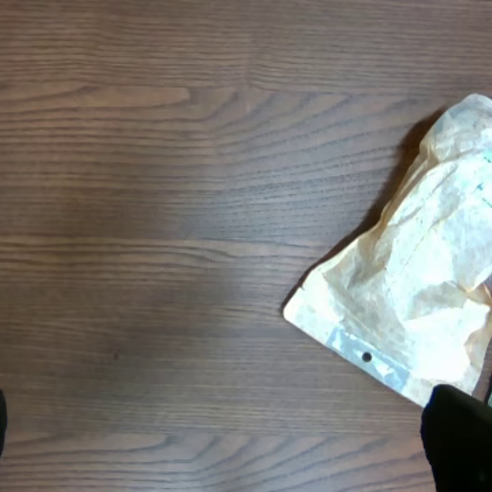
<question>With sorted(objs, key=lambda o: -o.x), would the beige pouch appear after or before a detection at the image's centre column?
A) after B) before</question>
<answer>B</answer>
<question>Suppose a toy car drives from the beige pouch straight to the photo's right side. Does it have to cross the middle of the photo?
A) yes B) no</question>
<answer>B</answer>
